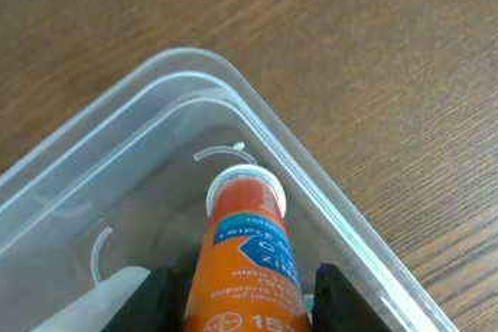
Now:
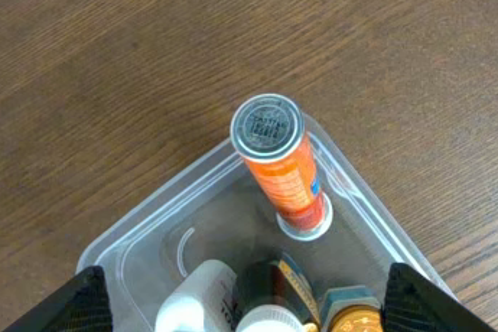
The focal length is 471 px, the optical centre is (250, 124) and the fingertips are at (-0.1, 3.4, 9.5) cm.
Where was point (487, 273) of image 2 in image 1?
[494, 269]
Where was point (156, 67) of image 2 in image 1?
[57, 22]
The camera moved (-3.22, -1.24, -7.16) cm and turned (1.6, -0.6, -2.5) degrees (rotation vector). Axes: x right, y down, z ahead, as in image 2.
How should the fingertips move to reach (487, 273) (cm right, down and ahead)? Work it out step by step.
In image 1: (494, 269)
Lens distortion: small
With the camera's turn undone = (494, 269) rotated by (-1.6, 0.6, 2.5) degrees = (496, 295)
Shift in y = 295 - 273 = 22 px
Pixels from centre = 295 - 124 = 171 px
Depth = (focal length · move down - pixels from centre · move ahead) / shift = (471 · (-1.24) - 171 · (-7.16)) / 22 = (-584.04 - (-1224.36)) / 22 = 640.32 / 22 = 29.1 cm
Right of the camera ≈ 14.8 cm
Down from the camera ≈ 9.3 cm
Offset = (right, down, depth) - fingertips = (14.8, 9.3, 29.1) - (-0.1, 3.4, 9.5) = (14.9, 5.9, 19.6) cm
Between the fingers? no
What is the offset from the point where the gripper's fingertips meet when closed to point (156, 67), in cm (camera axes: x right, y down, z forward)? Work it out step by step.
In image 1: (57, 22)
Lens distortion: small
With the camera's turn undone = (57, 22) rotated by (-1.6, 0.6, 2.5) degrees = (68, 28)
Shift in x = 68 - 156 = -88 px
Pixels from centre = 68 - 250 = -182 px
Depth = (focal length · move right - pixels from centre · move ahead) / shift = (471 · (-3.22) - (-182) · (-7.16)) / (-88) = (-1516.62 - 1303.12) / (-88) = -2819.74 / (-88) = 32.0 cm
Right of the camera = (x - centre x) · depth / focal length = (156 - 250) · 32.0 / 471 = -6.4 cm
Down from the camera = (y - centre y) · depth / focal length = (67 - 124) · 32.0 / 471 = -3.9 cm
Offset = (right, down, depth) - fingertips = (-6.4, -3.9, 32.0) - (-0.1, 3.4, 9.5) = (-6.3, -7.3, 22.5) cm
Between the fingers? no
